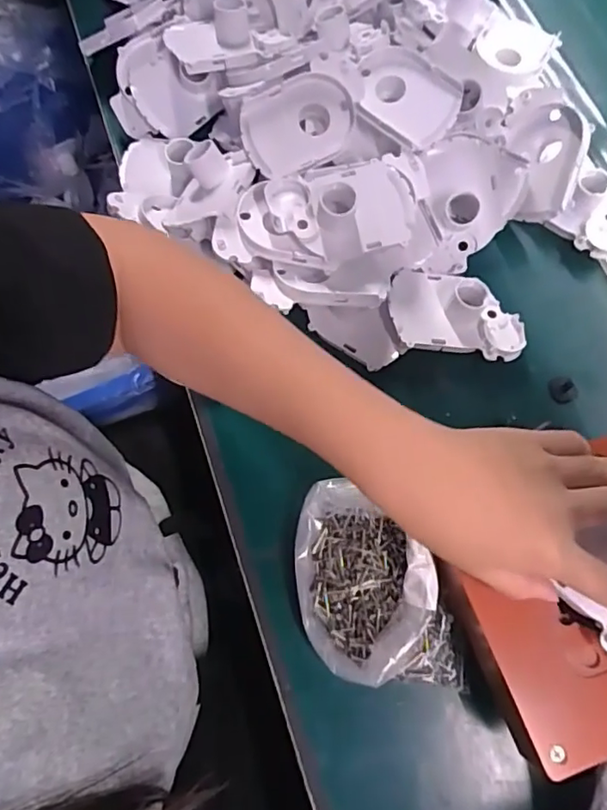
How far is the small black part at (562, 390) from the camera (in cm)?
42.4
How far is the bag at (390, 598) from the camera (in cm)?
35.6
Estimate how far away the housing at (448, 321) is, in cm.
42.1
